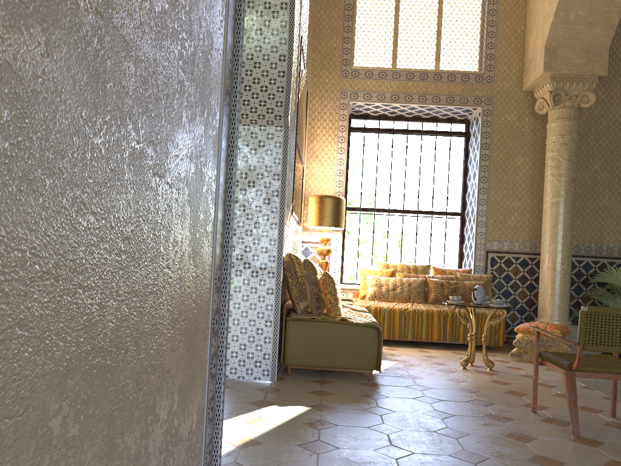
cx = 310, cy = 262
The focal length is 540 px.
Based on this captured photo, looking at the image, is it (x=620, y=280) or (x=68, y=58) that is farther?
(x=620, y=280)

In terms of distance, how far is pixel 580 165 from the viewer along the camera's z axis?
37.2 feet

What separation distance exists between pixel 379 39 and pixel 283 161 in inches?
262

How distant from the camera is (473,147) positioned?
39.1ft

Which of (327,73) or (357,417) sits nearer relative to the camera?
(357,417)

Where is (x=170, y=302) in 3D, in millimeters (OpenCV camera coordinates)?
(-536, 151, 2057)

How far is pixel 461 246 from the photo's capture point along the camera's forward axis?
12.3 m

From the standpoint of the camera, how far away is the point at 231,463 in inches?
152

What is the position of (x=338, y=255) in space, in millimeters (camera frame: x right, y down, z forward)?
(603, -168, 11483)

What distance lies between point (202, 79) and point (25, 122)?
4.68 ft

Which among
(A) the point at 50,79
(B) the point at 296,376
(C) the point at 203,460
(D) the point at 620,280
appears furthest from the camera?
(D) the point at 620,280

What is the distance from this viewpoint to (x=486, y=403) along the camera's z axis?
602cm

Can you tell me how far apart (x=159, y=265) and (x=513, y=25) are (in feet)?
38.6

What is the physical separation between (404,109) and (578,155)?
12.4ft

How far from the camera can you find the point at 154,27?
5.63 feet

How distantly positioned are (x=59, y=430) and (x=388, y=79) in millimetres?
11323

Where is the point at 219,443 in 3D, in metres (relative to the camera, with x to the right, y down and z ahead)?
(-0.51, 1.02, 3.04)

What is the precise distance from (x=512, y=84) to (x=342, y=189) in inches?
166

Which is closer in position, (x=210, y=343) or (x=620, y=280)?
(x=210, y=343)

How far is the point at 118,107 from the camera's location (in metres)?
1.47

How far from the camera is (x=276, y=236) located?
652 centimetres

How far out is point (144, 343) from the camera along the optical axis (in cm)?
178

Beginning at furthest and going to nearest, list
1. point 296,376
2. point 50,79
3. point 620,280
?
point 620,280 → point 296,376 → point 50,79
